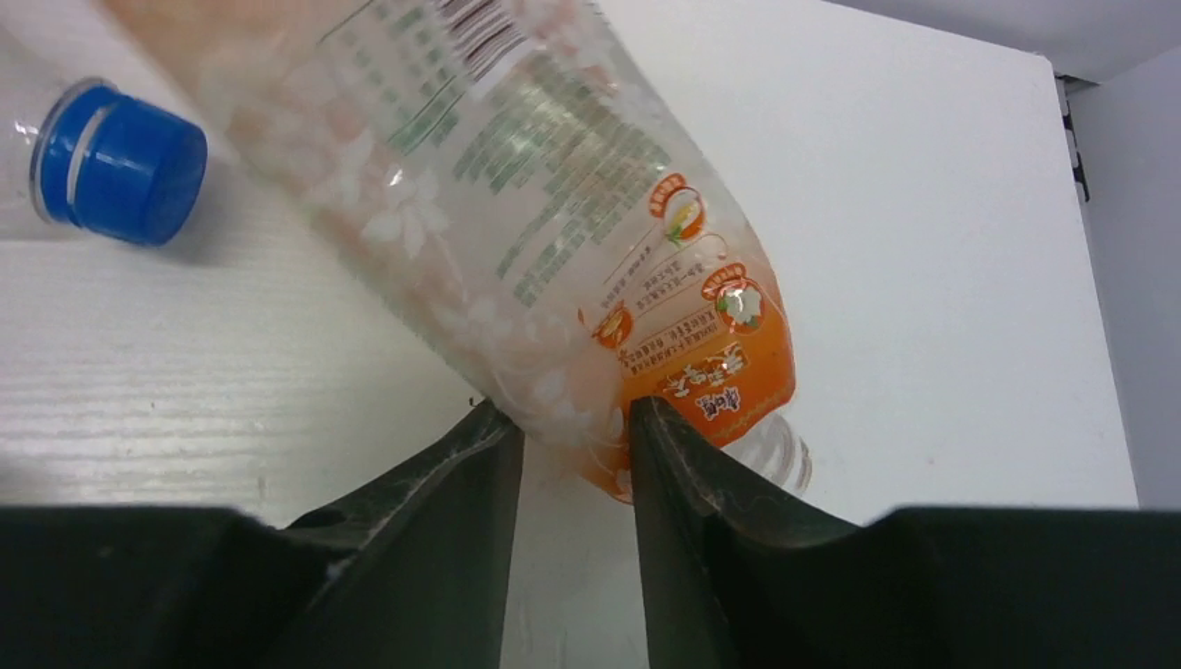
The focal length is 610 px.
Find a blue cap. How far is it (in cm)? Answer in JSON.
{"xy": [124, 154], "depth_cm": 11.8}
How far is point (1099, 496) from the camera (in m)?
0.253
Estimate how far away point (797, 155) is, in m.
0.228
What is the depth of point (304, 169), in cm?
14.3
